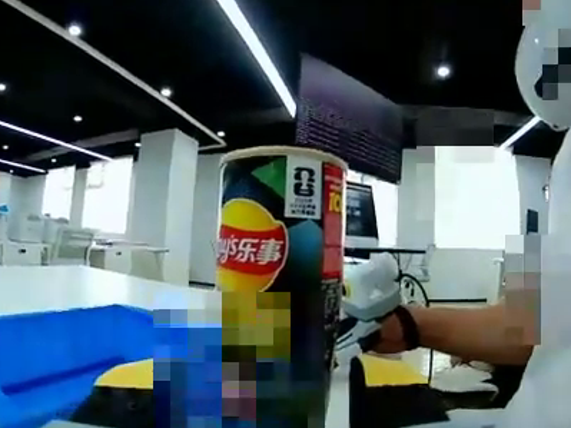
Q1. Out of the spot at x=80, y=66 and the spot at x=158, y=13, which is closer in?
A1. The spot at x=158, y=13 is closest.

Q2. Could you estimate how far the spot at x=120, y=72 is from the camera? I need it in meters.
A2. Somewhere near 2.69 metres.

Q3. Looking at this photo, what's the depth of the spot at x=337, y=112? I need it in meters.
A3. The spot at x=337, y=112 sits about 1.00 metres away.

